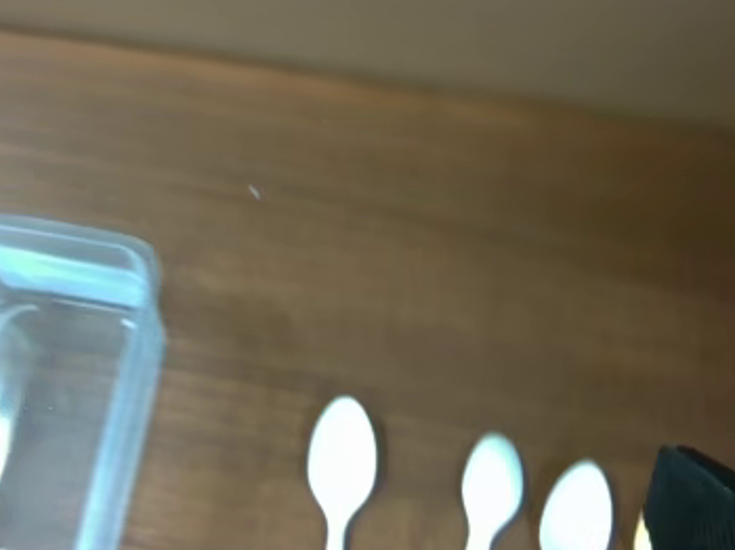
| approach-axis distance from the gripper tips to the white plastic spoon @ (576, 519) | 20 centimeters |
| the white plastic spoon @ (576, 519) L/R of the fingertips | Right |
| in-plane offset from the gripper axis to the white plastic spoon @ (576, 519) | 14 centimeters right / 23 centimeters down |
